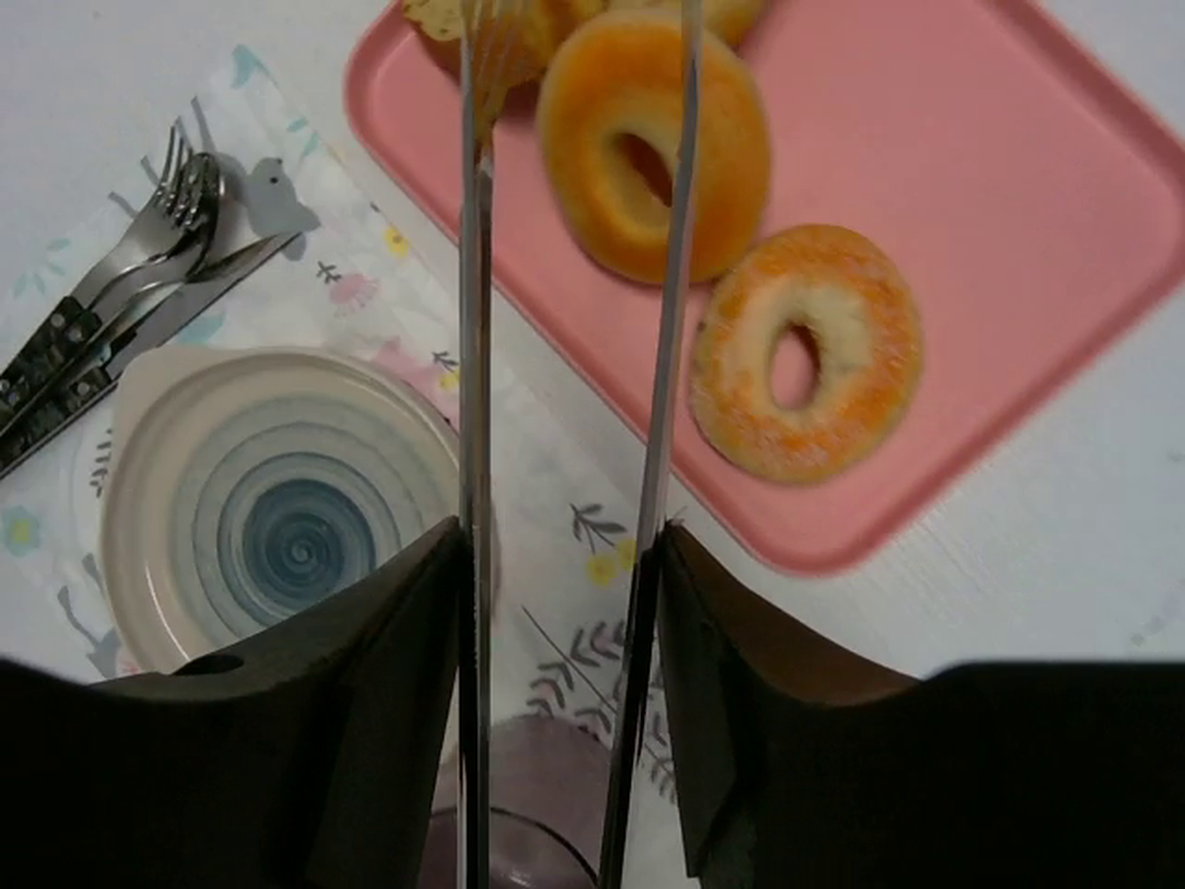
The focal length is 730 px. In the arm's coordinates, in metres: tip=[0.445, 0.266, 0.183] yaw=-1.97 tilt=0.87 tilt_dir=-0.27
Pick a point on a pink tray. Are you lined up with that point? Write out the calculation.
Pink tray: at (945, 128)
Spot straight below the gripper: (636, 486)
Error right in the picture ≈ 0.120 m
Error up in the picture ≈ 0.142 m
Picture right, in the arm's axes = (cos(yaw), sin(yaw)) = (cos(-1.97), sin(-1.97)) = (-0.389, -0.921)
Picture up, in the arm's axes = (-sin(yaw), cos(yaw)) = (0.921, -0.389)
Move = error right × picture right + error up × picture up = 0.120 × (-0.389, -0.921) + 0.142 × (0.921, -0.389) = (0.084, -0.166) m
Goal = tip + move = (0.445, 0.266) + (0.084, -0.166) = (0.529, 0.100) m
Distance to move = √(0.084² + (-0.166)²) = 0.186 m
Lined up (within 0.02 m)? 0.186 ≥ 0.02, so no
